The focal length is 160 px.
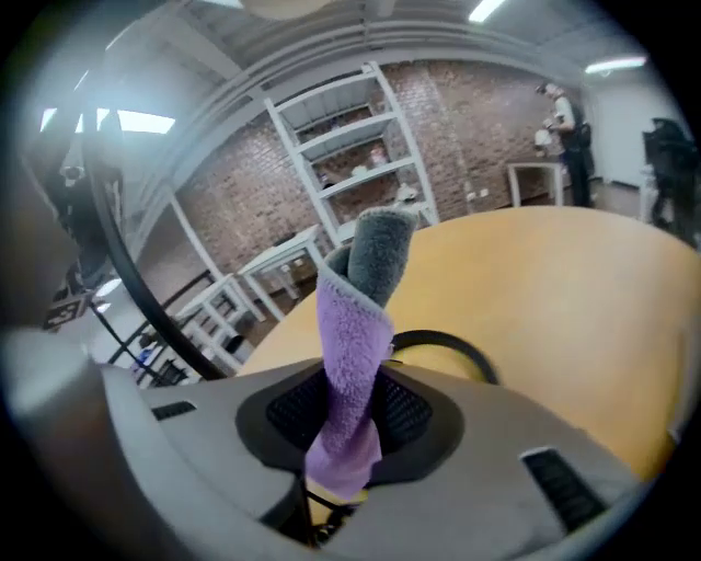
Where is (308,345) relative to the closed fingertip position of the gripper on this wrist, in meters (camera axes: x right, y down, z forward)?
(-0.067, 0.067, 0.155)

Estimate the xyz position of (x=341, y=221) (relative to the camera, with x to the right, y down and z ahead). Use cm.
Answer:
(-13.9, -68.5, 204.9)

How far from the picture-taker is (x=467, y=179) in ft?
5.636

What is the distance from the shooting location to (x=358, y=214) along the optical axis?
2000 mm

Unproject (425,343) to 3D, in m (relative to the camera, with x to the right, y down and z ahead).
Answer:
(0.088, 0.082, 0.180)

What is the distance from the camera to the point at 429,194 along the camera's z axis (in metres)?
1.322

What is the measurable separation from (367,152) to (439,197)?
1.068 meters

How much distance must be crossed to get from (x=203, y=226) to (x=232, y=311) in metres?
1.544

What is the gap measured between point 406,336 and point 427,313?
0.060 m

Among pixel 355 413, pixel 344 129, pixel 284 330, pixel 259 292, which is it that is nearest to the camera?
pixel 355 413

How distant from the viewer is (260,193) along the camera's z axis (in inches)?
72.96

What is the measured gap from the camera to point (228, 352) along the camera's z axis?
1.284m

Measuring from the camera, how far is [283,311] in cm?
201.3

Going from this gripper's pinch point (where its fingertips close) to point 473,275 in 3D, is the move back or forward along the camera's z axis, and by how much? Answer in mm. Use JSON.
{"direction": "forward", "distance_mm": 135}

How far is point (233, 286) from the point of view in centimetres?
178.0

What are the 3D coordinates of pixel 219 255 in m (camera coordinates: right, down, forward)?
(-2.176, -0.317, 2.264)

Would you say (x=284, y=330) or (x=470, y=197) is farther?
(x=470, y=197)

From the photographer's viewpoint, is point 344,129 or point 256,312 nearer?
point 344,129

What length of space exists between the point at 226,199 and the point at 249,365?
2.550 metres

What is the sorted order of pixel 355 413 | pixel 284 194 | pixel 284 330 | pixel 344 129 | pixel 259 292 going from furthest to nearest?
pixel 284 194 > pixel 259 292 > pixel 344 129 > pixel 284 330 > pixel 355 413

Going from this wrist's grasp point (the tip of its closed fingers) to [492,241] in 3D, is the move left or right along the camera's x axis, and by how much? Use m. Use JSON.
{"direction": "right", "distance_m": 0.312}

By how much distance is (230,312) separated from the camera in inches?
98.75

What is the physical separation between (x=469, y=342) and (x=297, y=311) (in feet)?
1.105

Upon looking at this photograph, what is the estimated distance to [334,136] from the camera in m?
1.086

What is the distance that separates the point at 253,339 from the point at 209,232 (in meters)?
1.810

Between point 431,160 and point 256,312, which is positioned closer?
point 431,160

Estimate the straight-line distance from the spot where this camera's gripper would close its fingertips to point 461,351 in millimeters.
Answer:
136
